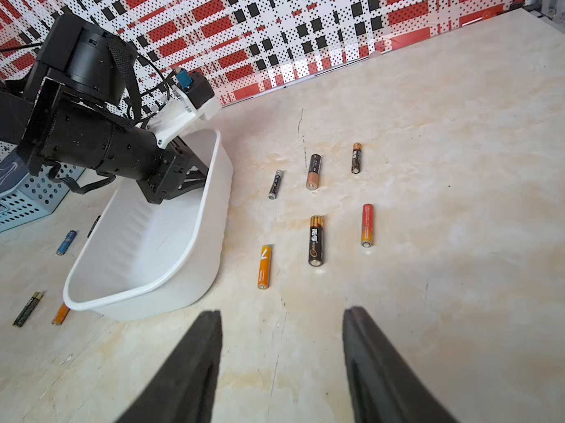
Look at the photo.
Test item: indicate whether the orange-red battery seen at (x=368, y=217) is located left or right of the gripper. -> Right
Along the direction of approach, how far does the black-and-gold battery seen at (x=315, y=224) lie ahead of the tips? Measure in m. Round it. -> 0.18 meters
How far must I translate sideways so my jaws align with the black-and-gold battery seen at (x=315, y=224)? Measure in m. Round it. -> Right 0.04 meters
Relative to the gripper, is the orange battery seen at (x=263, y=284) on the left? True or false? -> True
